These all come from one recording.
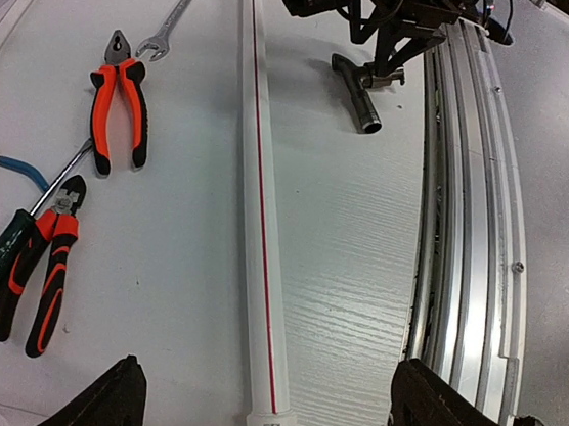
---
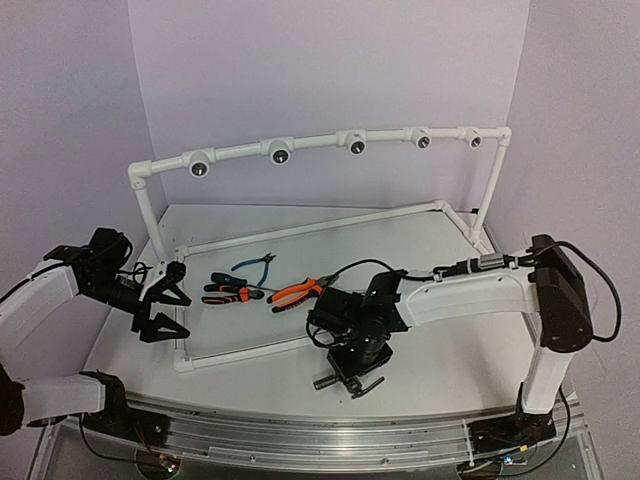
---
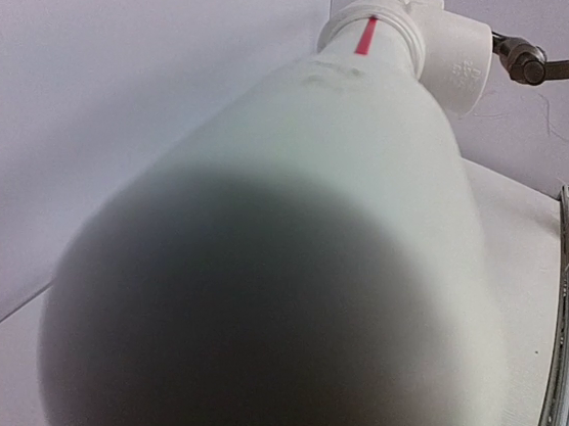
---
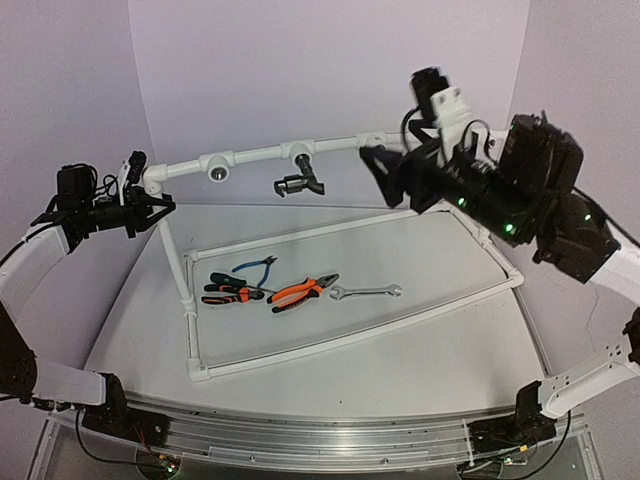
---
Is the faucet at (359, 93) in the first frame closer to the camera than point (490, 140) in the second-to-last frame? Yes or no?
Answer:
yes
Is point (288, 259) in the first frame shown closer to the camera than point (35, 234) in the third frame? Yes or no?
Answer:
yes
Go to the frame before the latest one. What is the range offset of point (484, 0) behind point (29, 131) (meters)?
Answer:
approximately 0.244 meters
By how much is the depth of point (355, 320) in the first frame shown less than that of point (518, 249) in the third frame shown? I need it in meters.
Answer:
0.310 meters
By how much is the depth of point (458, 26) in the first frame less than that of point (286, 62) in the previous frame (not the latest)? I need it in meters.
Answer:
0.358 meters
